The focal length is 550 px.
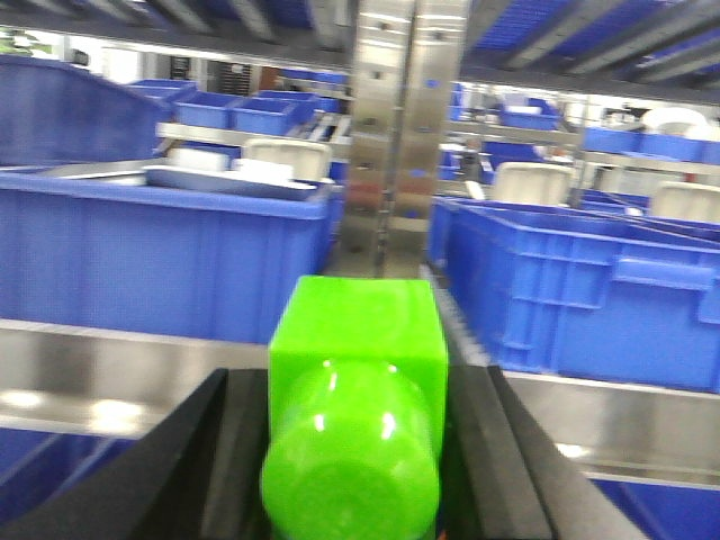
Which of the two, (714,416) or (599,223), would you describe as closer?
(714,416)

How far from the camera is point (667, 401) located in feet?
1.805

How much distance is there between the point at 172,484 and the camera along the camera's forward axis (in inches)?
2.89

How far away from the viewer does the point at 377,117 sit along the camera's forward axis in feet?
2.046

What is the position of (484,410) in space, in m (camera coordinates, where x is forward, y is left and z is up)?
(0.095, -0.023, -0.028)

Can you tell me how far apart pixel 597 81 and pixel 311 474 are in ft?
3.883

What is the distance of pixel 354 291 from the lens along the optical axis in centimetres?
11.6

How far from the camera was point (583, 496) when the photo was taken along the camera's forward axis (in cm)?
7.2

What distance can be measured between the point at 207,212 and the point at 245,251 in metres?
0.053

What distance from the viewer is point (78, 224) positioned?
0.542 m

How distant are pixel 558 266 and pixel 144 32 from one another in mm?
919

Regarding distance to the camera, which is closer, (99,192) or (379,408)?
(379,408)

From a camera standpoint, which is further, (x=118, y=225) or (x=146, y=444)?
(x=118, y=225)

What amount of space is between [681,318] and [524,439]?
0.597 metres

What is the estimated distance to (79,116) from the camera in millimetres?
910

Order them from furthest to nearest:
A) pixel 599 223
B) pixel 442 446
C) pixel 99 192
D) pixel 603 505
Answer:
pixel 599 223 > pixel 99 192 > pixel 442 446 > pixel 603 505

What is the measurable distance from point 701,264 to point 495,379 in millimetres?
558

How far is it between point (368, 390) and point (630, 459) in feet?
1.911

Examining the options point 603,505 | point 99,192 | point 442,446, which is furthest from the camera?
point 99,192

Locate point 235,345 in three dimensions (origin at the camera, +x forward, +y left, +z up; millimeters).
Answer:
(552, 111, -100)

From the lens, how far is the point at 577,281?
0.580 meters

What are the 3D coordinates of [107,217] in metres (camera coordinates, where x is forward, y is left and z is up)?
(0.539, 0.232, 0.027)

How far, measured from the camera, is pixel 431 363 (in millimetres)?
94
